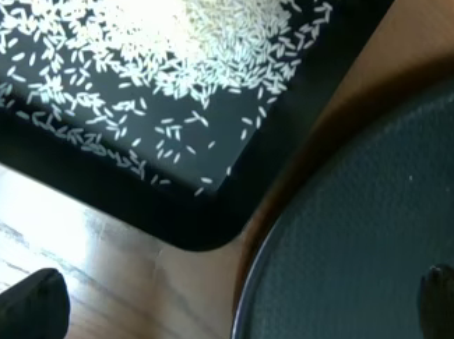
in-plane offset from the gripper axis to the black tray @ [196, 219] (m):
left: 0.027; down: 0.085
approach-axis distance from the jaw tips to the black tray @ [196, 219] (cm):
13.6
